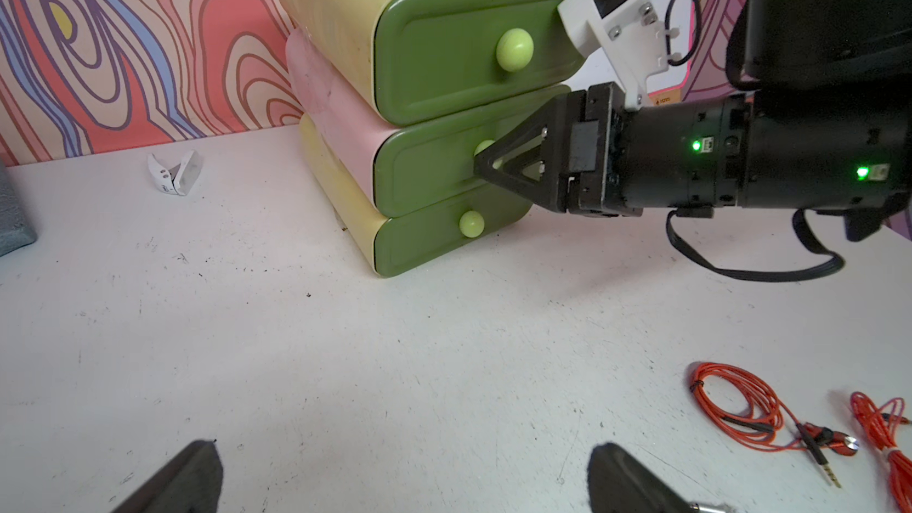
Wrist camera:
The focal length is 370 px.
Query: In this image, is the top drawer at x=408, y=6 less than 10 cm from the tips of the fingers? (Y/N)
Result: N.
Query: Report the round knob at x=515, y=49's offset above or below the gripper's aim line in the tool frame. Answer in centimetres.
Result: 9.1 cm up.
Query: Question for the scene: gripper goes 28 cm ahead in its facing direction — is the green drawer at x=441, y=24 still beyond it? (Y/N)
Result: N.
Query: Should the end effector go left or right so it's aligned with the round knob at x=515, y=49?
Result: Right.
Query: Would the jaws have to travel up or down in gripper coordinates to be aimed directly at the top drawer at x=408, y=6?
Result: Up.
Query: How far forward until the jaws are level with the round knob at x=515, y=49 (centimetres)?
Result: 20.8 cm.
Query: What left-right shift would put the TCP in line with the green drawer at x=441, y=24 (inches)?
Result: 0.7 in to the right.
